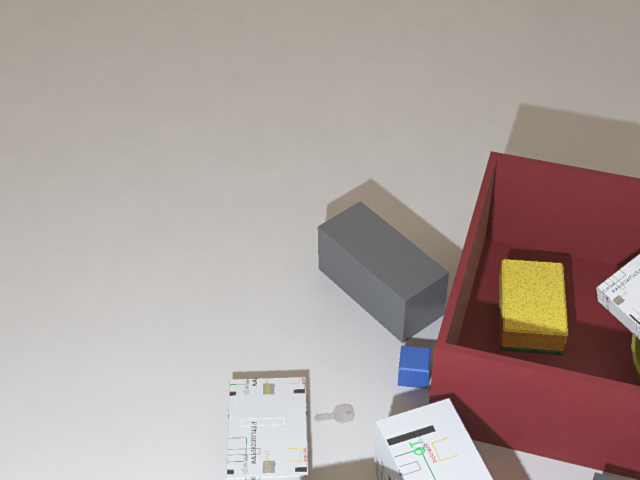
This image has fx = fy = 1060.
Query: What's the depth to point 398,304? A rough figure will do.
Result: 101 cm.
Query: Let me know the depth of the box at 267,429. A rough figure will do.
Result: 94 cm.
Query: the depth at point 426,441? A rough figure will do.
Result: 87 cm.
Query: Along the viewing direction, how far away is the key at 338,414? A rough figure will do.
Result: 98 cm.
